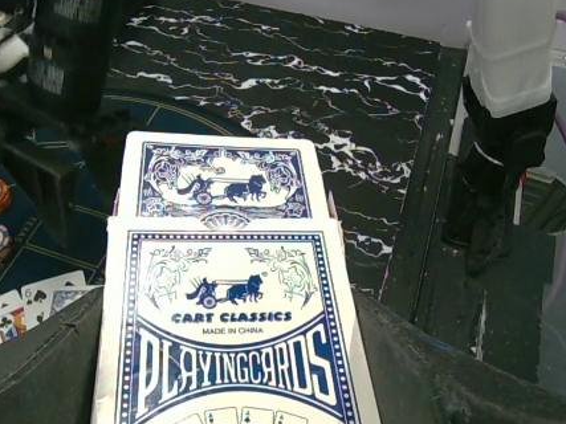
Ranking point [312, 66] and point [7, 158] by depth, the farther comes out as point [312, 66].
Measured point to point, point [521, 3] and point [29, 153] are 15.1 inches apart.
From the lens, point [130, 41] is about 29.7 inches away.
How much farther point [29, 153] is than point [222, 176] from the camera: 8.1 inches.
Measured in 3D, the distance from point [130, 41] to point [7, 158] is 16.9 inches.
